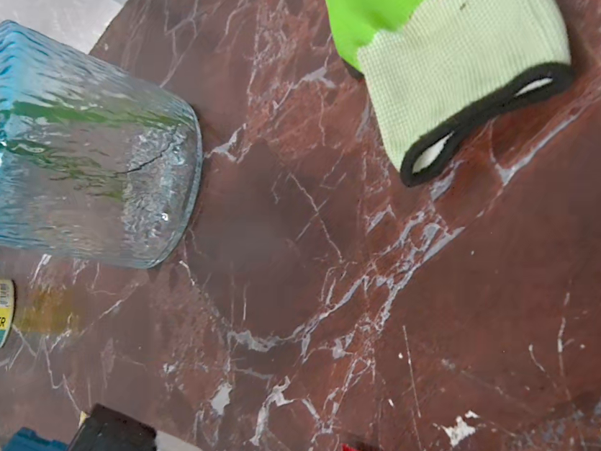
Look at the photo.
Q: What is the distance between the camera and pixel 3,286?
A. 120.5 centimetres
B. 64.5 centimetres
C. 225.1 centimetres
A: B
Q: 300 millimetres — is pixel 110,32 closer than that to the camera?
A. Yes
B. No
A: B
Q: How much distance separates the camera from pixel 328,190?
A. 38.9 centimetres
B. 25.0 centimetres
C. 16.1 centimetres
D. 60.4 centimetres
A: B
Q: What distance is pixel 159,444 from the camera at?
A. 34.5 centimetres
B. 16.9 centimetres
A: B
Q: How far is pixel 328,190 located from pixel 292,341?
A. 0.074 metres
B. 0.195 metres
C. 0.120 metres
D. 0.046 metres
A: A
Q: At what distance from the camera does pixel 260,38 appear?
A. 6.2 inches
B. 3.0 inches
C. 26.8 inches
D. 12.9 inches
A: D
